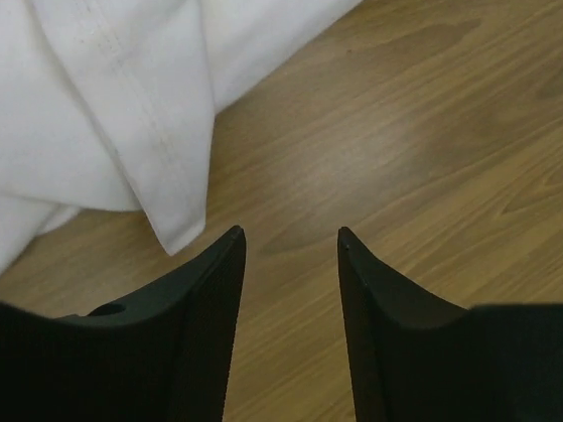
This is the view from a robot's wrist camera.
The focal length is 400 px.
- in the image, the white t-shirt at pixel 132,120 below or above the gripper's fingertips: above
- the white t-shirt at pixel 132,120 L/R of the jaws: left
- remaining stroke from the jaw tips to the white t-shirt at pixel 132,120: 6 cm
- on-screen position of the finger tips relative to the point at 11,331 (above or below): above
